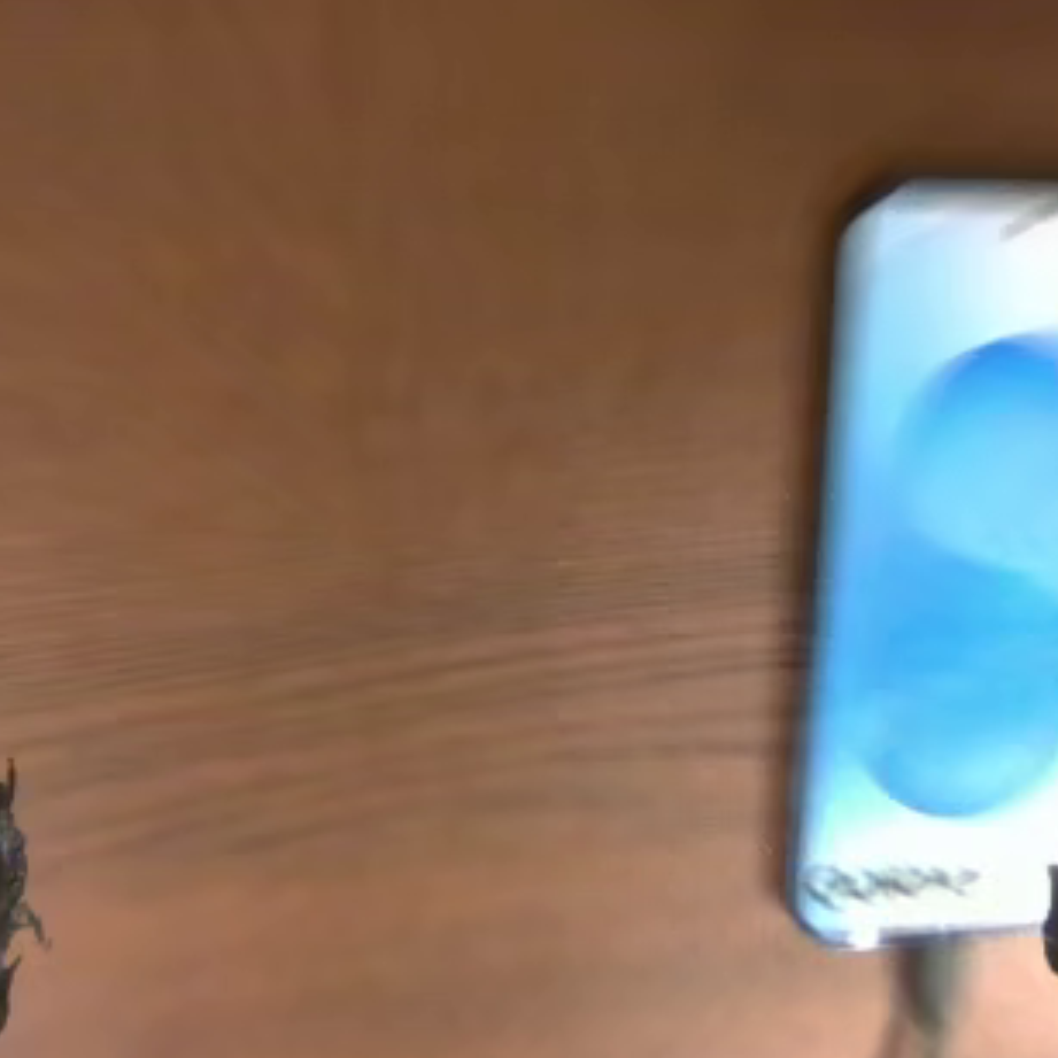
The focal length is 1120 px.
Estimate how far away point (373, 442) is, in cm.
21.3
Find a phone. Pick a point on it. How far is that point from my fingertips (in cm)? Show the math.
Where the fingertips would meet: pixel (550, 882), depth ≈ 9.5 cm
Phone: pixel (1028, 298), depth ≈ 22.2 cm
Forward = object depth - fingertip depth = 22.2 - 9.5 = 12.7 cm
Right of the fingertips ≈ 9.4 cm
Down from the fingertips ≈ -7.1 cm
Straight-line distance = √(forward² + right² + down²) = √(12.7² + 9.4² + (-7.1)²) = 17.3 cm
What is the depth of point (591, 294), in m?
0.214
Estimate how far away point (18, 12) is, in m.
0.187
